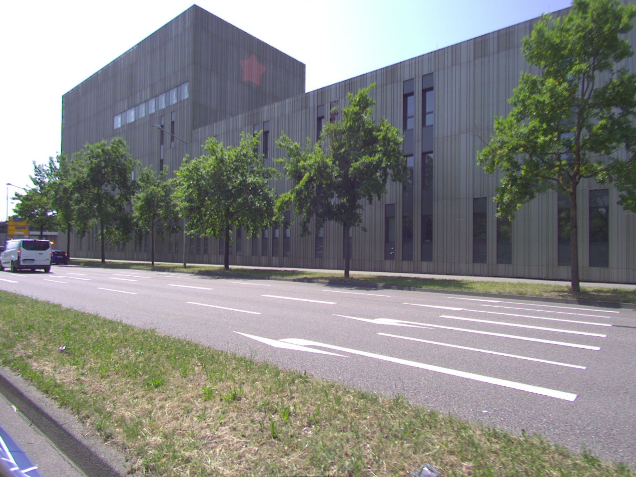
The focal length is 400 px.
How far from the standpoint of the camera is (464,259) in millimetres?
23143

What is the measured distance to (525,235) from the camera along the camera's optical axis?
69.5 ft

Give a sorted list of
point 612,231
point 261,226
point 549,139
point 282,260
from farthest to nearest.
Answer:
point 282,260, point 261,226, point 612,231, point 549,139

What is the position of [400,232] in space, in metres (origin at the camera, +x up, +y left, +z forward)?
(0.38, -5.36, 25.89)

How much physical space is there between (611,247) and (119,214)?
3965 centimetres

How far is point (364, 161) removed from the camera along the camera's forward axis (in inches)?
728

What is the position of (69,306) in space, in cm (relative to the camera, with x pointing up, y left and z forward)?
(-163, 609, 962)

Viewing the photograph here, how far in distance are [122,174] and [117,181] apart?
1.25 m

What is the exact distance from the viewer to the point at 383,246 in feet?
87.6

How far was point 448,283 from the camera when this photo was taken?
18576 mm

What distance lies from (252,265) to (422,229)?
16215 millimetres

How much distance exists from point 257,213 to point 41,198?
34.5 m

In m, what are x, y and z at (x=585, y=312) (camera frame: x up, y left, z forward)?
(-1.93, -7.14, 10.72)

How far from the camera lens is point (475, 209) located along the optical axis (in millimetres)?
22896

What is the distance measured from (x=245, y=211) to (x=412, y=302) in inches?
587

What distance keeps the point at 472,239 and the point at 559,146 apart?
965cm

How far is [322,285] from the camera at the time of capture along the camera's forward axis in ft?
62.3

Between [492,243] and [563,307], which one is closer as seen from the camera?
[563,307]

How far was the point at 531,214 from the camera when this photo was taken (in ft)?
68.9

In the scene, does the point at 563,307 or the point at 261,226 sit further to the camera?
the point at 261,226

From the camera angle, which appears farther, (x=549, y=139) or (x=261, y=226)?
(x=261, y=226)

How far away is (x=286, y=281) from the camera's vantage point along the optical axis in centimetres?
2085

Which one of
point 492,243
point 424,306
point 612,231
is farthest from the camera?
point 492,243
